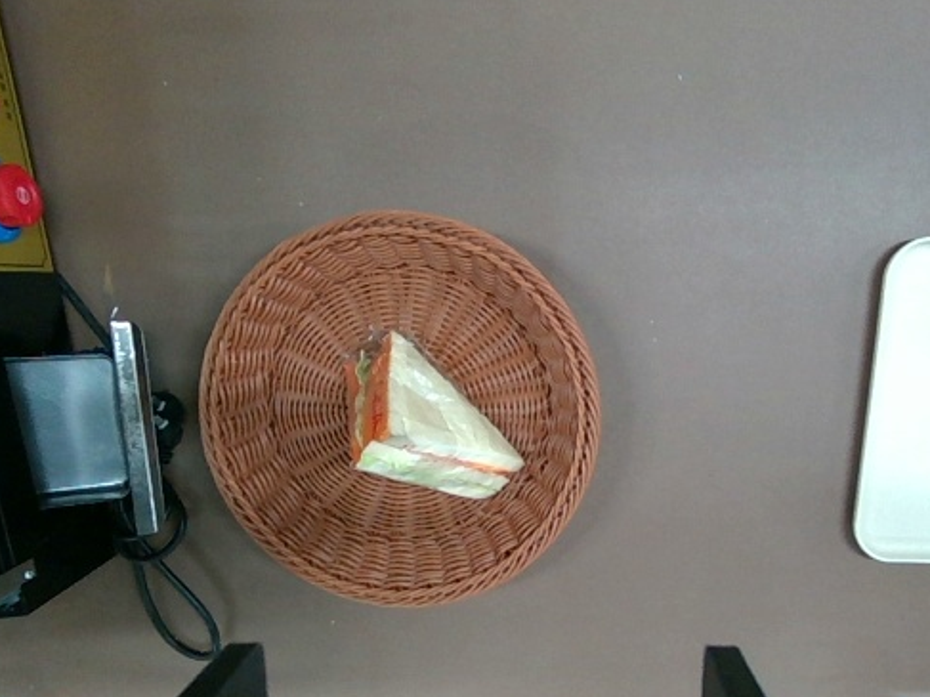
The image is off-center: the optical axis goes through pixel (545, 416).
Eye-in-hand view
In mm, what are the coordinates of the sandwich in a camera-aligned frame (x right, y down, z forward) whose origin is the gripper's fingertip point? [-69, -41, 314]
